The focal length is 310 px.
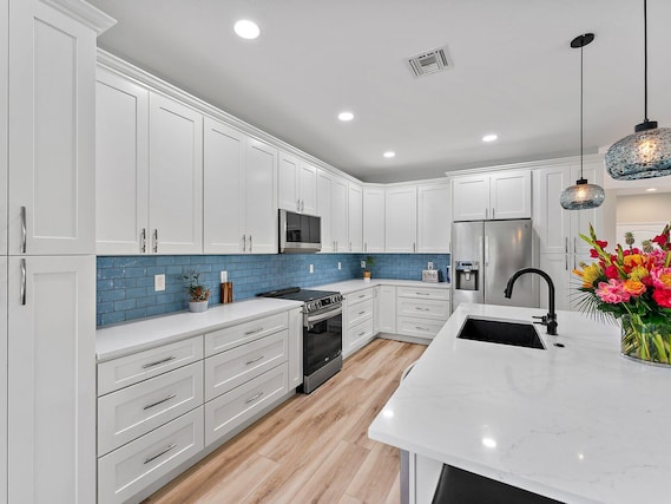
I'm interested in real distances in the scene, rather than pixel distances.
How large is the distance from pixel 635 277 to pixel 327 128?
2.74 meters

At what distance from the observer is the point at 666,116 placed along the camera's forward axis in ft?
9.92

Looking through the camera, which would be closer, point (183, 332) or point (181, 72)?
point (183, 332)

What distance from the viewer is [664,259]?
1.24m

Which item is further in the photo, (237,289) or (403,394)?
(237,289)

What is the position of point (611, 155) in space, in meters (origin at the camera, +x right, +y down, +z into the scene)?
(1.25, -0.44, 1.45)

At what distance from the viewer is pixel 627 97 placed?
2.62 metres

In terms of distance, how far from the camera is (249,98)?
8.41 ft

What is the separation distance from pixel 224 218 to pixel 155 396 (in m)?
1.32

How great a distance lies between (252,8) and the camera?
1601mm

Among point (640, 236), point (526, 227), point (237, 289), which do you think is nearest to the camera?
point (237, 289)

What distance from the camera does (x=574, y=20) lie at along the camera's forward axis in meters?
1.75

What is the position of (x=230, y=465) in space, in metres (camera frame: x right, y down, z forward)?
(-0.67, 1.36, 1.93)

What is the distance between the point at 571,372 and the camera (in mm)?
1215

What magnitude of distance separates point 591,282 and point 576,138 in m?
3.05

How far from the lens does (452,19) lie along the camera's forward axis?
1720mm

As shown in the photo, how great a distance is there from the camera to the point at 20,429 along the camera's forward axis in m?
1.15

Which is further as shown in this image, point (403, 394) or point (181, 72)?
point (181, 72)

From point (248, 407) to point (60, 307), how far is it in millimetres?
1459

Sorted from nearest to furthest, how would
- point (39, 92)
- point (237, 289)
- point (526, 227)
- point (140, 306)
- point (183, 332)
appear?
point (39, 92)
point (183, 332)
point (140, 306)
point (237, 289)
point (526, 227)

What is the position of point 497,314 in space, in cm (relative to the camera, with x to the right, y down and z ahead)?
(114, 44, 223)

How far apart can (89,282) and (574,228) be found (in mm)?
4517

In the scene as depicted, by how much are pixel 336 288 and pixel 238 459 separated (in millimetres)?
2321
